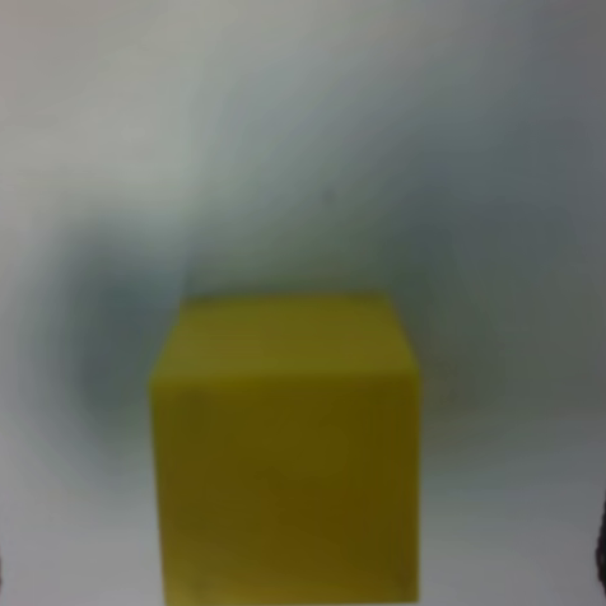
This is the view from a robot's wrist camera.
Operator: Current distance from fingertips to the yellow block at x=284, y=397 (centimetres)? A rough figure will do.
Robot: 2 centimetres
